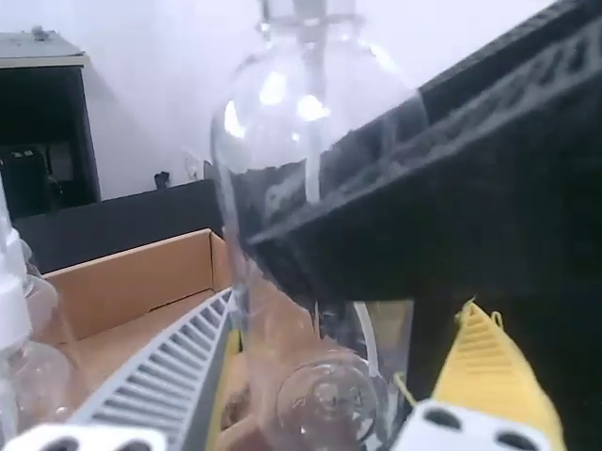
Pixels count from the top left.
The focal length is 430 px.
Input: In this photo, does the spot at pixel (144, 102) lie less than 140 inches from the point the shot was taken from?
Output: Yep.
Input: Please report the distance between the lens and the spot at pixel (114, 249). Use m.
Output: 0.393 meters.
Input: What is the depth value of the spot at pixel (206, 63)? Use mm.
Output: 1187 millimeters.
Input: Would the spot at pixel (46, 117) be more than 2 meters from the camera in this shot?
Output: Nope.
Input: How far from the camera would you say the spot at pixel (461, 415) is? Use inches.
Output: 2.9 inches.
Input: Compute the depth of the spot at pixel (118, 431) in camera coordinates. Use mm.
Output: 71 millimeters.
